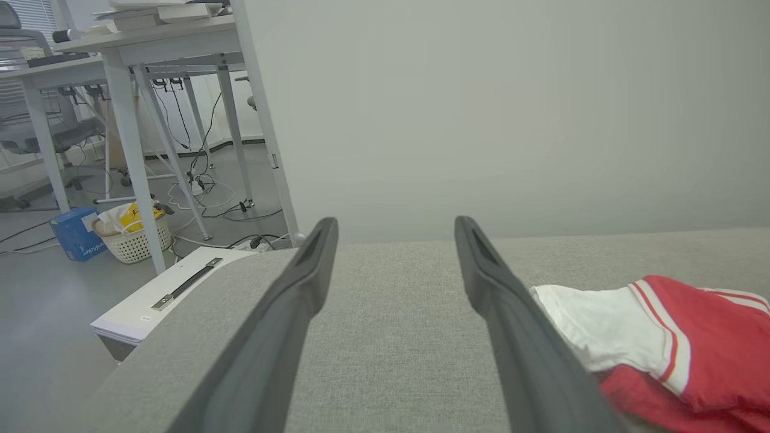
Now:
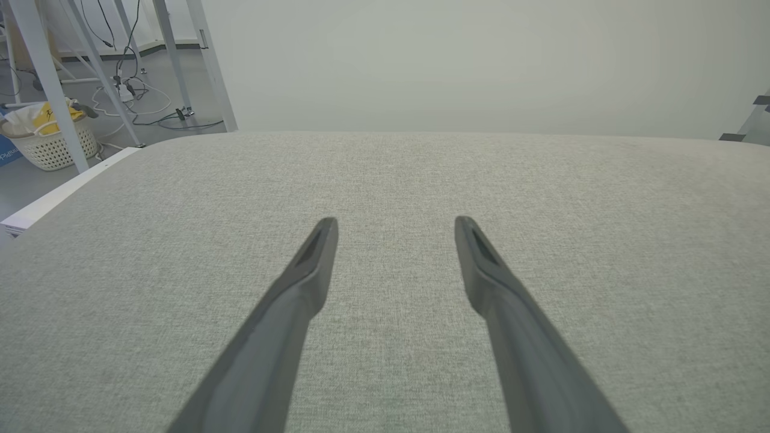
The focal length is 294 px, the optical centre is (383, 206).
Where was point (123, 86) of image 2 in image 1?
[195, 182]
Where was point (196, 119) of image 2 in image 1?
[256, 210]
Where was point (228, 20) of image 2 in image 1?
[296, 146]
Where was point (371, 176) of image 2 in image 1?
[436, 308]
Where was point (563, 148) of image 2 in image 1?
[625, 263]
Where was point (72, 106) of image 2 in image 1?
[155, 206]
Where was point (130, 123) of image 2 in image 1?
[200, 216]
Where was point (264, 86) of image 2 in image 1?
[323, 196]
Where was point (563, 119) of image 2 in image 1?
[615, 210]
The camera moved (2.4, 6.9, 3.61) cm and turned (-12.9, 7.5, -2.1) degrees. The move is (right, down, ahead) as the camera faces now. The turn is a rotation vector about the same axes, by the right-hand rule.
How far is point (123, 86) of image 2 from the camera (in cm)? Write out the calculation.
Match in image 1: (195, 182)
Lens distortion: too large to triangulate
Depth ~ 156.6 cm
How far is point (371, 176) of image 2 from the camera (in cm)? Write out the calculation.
Match in image 1: (436, 308)
Lens distortion: small
With the camera's turn undone = (436, 308) rotated by (12.9, -7.5, 2.1) degrees = (393, 238)
Parallax in y = 238 - 176 = 62 px
Pixels from centre = 238 - 206 = 32 px
Depth = (focal length * move down - pixels from centre * move ahead) / parallax = (294 * 6.9 - 32 * 3.61) / 62 = (2028.6 - 115.52) / 62 = 1913.08 / 62 = 30.9 cm
